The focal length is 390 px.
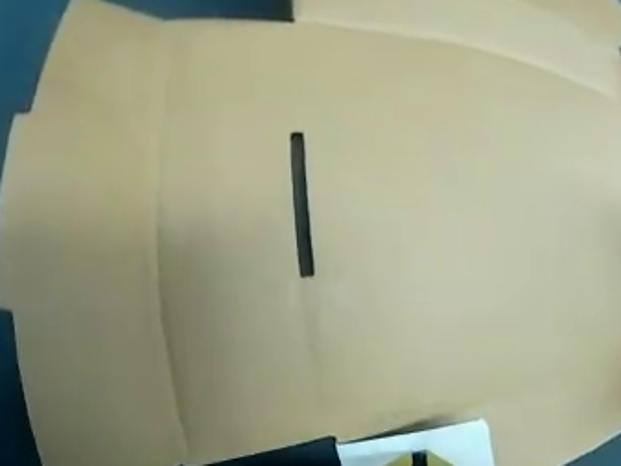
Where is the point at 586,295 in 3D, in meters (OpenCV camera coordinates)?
(0.113, 0.022, 0.129)

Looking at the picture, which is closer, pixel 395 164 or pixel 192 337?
pixel 192 337

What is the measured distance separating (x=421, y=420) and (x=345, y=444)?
0.03 metres

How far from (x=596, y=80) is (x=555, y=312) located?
0.15 m

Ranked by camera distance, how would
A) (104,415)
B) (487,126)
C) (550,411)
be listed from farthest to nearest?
1. (487,126)
2. (550,411)
3. (104,415)

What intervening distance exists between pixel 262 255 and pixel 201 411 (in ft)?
0.15

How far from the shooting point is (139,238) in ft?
0.34

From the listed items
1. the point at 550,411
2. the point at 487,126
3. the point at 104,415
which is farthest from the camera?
the point at 487,126

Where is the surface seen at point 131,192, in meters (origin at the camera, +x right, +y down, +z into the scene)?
(-0.054, -0.014, 0.108)

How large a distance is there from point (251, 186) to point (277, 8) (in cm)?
7.9

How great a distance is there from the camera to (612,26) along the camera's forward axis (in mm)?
192

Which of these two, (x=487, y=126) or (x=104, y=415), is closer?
(x=104, y=415)

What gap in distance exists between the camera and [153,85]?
118 mm

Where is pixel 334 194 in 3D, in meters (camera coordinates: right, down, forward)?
(0.007, -0.012, 0.119)

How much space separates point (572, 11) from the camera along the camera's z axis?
7.37 inches

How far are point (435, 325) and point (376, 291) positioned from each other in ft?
0.07

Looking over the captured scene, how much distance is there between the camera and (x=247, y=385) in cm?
9.9

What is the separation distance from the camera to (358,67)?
0.441ft

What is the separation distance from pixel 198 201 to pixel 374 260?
2.20 inches

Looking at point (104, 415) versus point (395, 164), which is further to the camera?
point (395, 164)

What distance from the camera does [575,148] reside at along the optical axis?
0.15m

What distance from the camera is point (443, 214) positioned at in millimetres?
124

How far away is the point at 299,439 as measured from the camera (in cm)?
9.7
